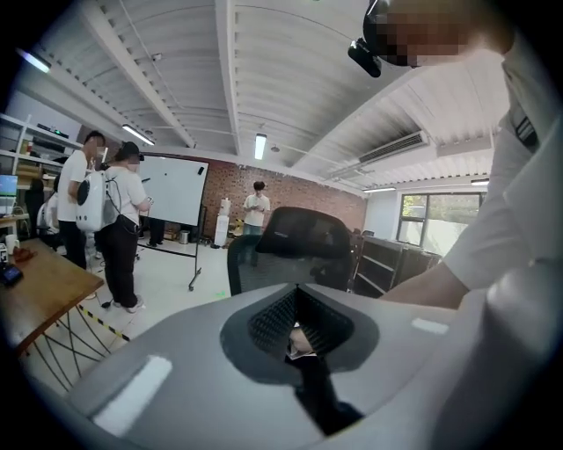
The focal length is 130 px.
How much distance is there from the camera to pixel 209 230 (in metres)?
3.27

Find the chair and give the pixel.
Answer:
[295, 246]

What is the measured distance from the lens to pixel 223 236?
125.18 inches

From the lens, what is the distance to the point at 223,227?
3.19 metres

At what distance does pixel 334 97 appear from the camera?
1.47 m

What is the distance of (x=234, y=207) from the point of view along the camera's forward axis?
3.38m
